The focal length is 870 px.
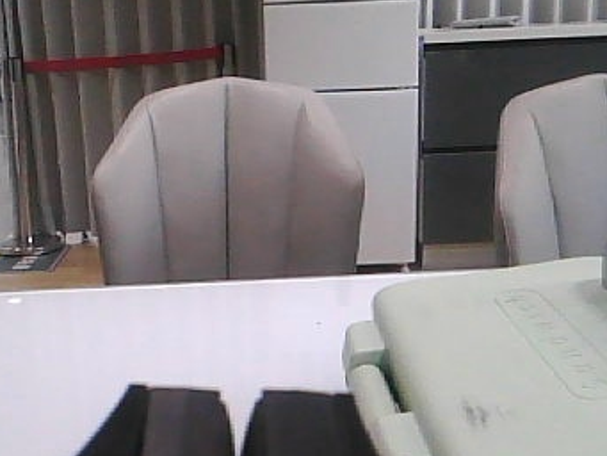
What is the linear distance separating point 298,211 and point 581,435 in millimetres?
1250

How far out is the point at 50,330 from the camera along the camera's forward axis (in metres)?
0.818

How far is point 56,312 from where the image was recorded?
869 mm

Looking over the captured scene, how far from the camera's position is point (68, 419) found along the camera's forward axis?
0.631 metres

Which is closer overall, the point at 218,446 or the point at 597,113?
the point at 218,446

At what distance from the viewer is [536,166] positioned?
1391 mm

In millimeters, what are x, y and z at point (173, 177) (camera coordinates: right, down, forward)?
(-245, -96, 1636)

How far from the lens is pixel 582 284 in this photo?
1.779 ft

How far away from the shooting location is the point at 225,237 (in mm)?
1684

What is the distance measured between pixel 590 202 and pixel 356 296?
681 millimetres

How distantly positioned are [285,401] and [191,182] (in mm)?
1556

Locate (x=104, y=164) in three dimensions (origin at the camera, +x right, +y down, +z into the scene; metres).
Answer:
(-0.359, -0.114, 1.555)

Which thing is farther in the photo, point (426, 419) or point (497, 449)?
point (426, 419)

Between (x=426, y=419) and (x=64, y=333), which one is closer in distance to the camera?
(x=426, y=419)

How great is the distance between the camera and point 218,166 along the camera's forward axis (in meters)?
1.665

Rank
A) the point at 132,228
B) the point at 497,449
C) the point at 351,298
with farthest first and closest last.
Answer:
the point at 132,228, the point at 351,298, the point at 497,449

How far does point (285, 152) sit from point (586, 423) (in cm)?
127.6

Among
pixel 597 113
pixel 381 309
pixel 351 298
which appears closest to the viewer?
pixel 381 309

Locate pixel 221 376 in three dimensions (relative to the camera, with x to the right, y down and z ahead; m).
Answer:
(-0.067, 0.121, 0.703)

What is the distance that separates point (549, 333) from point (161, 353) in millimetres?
384

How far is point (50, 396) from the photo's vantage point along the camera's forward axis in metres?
0.673

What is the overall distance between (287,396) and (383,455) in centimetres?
31.2

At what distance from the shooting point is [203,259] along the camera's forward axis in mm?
1673
